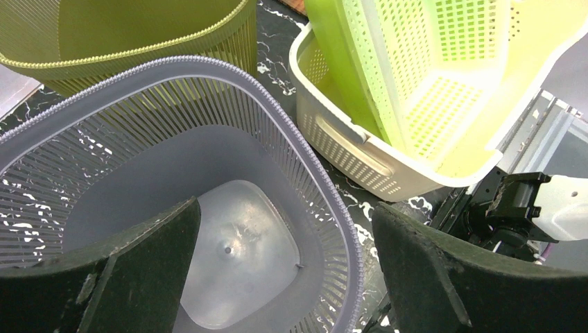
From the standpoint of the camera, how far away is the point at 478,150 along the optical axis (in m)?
0.373

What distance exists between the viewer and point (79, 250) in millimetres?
85

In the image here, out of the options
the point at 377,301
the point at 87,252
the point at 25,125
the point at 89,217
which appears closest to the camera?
the point at 87,252

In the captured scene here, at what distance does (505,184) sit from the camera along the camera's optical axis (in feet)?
1.313

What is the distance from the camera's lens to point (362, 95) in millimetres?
347

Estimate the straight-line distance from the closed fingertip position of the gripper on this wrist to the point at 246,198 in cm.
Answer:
35.8

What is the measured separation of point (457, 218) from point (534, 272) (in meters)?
0.491

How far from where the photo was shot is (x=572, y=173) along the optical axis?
20.55 inches

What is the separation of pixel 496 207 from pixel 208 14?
20.60 inches

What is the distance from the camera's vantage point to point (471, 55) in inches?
19.77

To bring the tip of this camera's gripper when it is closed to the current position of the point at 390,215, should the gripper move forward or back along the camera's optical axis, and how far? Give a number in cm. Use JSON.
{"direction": "back", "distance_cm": 2.6}

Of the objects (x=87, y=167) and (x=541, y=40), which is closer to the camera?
(x=87, y=167)

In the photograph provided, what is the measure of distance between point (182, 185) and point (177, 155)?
0.247 ft

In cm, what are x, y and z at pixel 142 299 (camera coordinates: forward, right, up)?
(9.2, -4.5, -4.0)

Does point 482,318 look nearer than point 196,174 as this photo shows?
Yes

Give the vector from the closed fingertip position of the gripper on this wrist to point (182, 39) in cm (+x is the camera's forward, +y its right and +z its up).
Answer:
(8.4, -8.1, 12.1)

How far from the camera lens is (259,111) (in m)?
0.245

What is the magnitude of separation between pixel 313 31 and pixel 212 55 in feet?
0.431

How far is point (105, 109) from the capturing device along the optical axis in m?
0.240

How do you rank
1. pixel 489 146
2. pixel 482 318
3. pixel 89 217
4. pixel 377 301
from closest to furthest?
1. pixel 482 318
2. pixel 89 217
3. pixel 489 146
4. pixel 377 301

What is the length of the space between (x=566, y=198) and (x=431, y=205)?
190 millimetres

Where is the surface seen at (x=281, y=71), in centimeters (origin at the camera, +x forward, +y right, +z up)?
(56.7, -1.3, 18.6)

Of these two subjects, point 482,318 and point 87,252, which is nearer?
point 482,318

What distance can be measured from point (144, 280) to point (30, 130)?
0.200 metres

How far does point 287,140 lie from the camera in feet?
0.754

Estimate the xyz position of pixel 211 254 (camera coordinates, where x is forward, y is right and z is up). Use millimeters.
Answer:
(474, -122, -135)

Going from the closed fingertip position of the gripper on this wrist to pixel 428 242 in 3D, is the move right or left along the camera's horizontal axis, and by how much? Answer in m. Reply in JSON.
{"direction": "right", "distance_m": 0.045}
